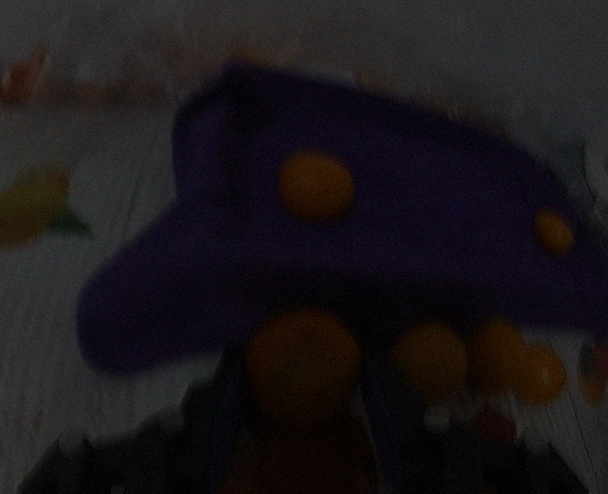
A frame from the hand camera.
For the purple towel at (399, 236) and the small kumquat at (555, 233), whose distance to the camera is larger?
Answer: The small kumquat is deeper.
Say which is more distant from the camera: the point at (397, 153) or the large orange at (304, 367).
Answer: Probably the point at (397, 153).
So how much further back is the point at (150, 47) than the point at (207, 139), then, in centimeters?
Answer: Roughly 5.4 cm.
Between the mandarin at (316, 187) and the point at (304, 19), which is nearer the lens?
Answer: Closer: the mandarin at (316, 187)
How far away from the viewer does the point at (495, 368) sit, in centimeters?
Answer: It's 13.0 cm away.
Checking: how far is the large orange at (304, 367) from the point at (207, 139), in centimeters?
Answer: Straight line: 12.1 cm.
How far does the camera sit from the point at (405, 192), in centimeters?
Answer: It's about 23.5 cm away.
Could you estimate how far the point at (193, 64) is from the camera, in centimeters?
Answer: 22.8 cm.
